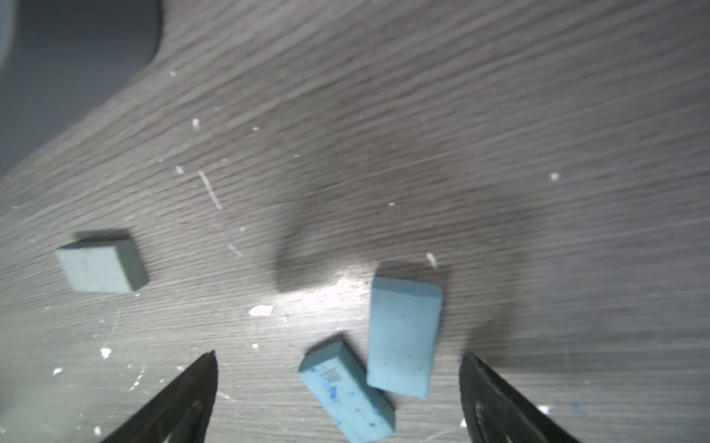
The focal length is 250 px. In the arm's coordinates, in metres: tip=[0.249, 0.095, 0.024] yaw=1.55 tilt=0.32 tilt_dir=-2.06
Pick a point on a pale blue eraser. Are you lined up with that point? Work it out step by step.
Pale blue eraser: at (403, 337)
Going straight down, the gripper lands at: (355, 334)
Offset right in the picture ≈ 0.020 m
Offset up in the picture ≈ 0.010 m
Picture right, in the arm's axes = (cos(yaw), sin(yaw)) = (cos(1.55), sin(1.55)) = (0.021, 1.000)
Picture up, in the arm's axes = (-sin(yaw), cos(yaw)) = (-1.000, 0.021)
Move = offset right × picture right + offset up × picture up = 0.020 × (0.021, 1.000) + 0.010 × (-1.000, 0.021) = (-0.010, 0.020) m
New position = tip + move = (0.249, 0.095) + (-0.010, 0.020) = (0.239, 0.115) m
Distance to move = √((-0.010)² + 0.020²) = 0.022 m
Lined up (within 0.02 m)? 0.022 ≥ 0.02, so no
